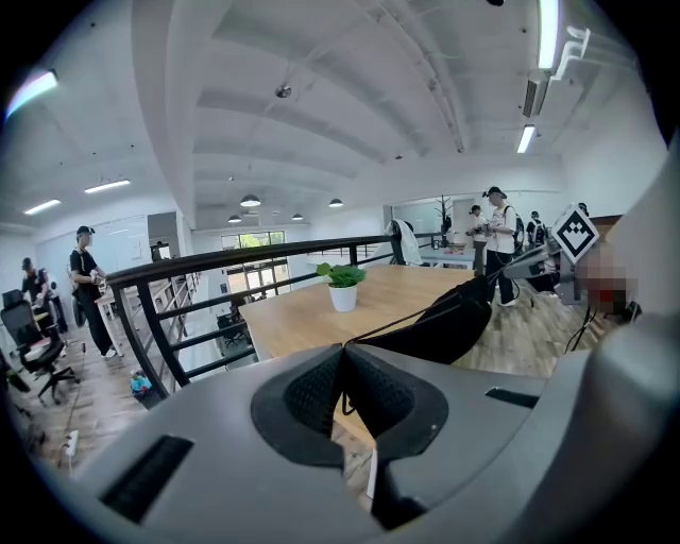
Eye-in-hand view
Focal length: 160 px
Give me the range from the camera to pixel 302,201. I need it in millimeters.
6350mm.
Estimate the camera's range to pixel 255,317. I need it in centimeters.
57.0cm.
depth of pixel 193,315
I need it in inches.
77.8in.
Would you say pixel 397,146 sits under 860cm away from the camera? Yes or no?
Yes.
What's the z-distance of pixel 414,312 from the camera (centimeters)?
50.1cm.
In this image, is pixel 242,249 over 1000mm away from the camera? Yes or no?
No.
